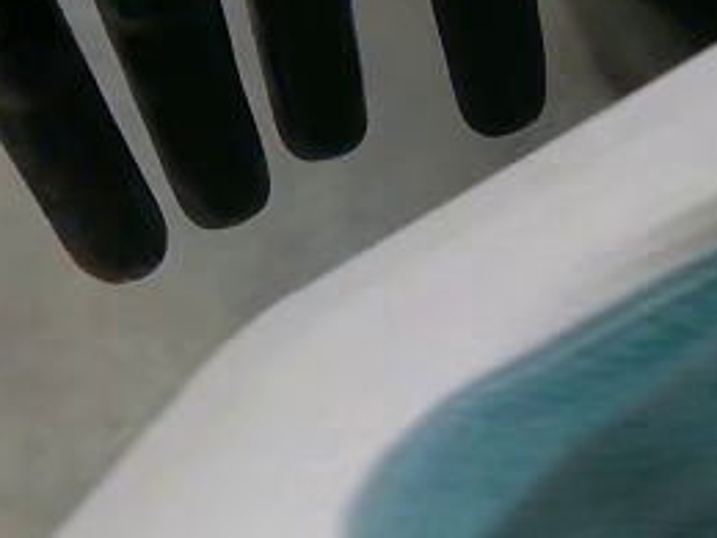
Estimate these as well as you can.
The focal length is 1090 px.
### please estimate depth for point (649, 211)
Roughly 43.8 cm from the viewpoint.

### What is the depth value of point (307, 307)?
About 78.1 cm from the camera.

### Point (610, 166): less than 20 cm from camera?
no

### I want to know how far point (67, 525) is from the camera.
The camera is 71.6 cm from point (67, 525).

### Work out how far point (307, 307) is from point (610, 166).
Best guess: 30.4 cm.

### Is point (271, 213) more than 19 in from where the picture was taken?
yes

